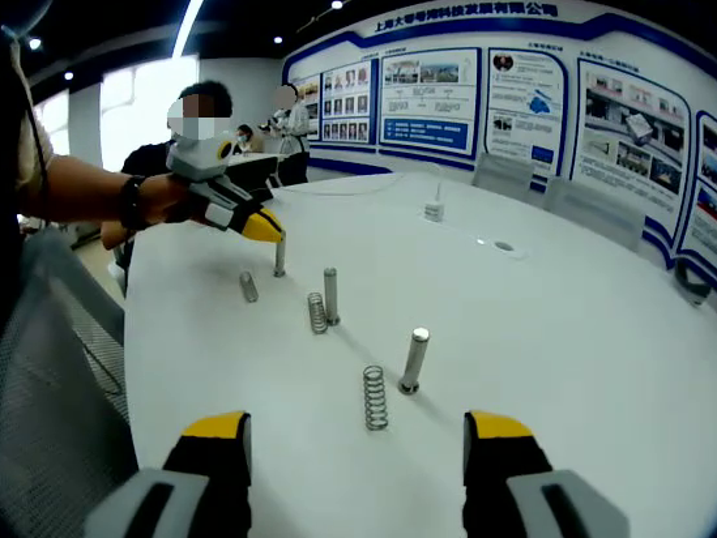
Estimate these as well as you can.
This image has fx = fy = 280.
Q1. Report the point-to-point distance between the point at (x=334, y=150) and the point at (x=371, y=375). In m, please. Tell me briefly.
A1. They're about 3.65 m apart.

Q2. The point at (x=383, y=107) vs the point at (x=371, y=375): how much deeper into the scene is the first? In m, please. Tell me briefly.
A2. The point at (x=383, y=107) is farther by 2.39 m.

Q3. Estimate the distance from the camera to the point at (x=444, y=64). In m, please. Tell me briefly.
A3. The depth is 1.88 m.

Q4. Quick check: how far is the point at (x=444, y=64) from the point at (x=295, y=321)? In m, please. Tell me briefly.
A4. 2.62 m or so.

